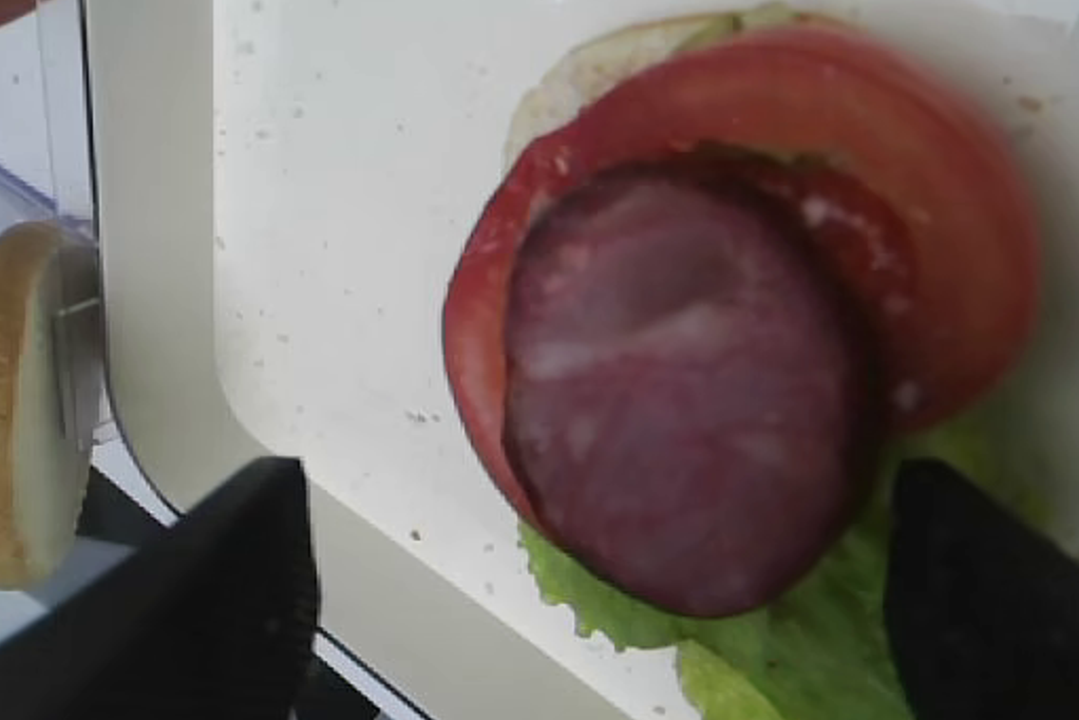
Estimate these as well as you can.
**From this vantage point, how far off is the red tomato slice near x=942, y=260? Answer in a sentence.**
Its depth is about 4.9 inches.

